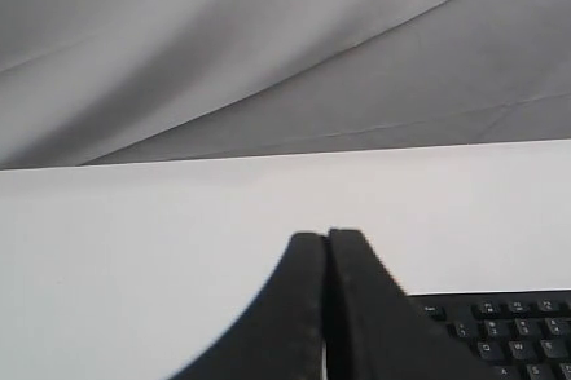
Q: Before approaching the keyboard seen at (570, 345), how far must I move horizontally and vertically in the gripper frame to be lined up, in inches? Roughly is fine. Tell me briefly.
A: It's 4 in to the right and 4 in down.
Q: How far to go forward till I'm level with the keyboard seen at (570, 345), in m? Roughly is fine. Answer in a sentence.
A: Counting only the direction the gripper points, the keyboard seen at (570, 345) is ahead of the jaw tips by 0.13 m.
